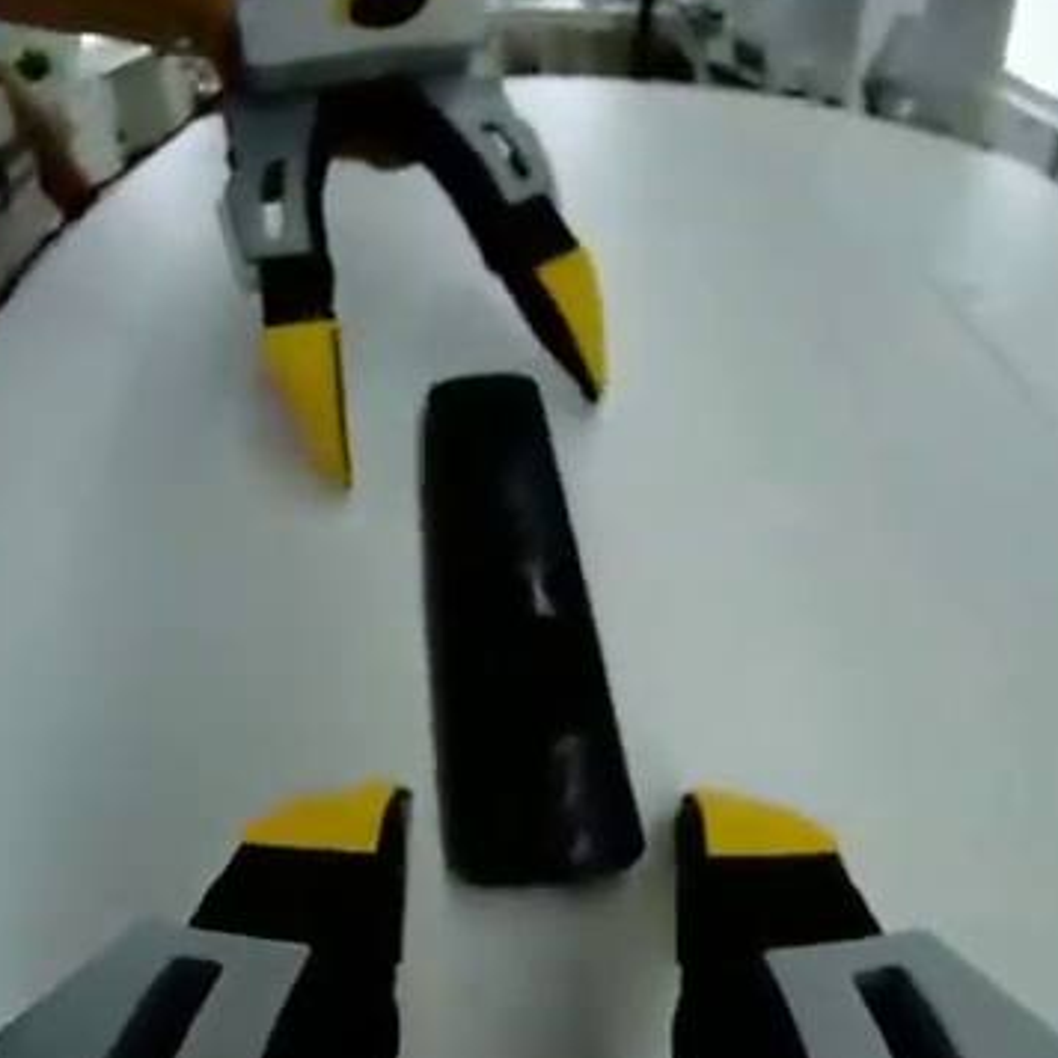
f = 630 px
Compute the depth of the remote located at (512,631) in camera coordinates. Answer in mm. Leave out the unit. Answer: 145
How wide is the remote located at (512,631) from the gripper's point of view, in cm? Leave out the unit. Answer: 4.1
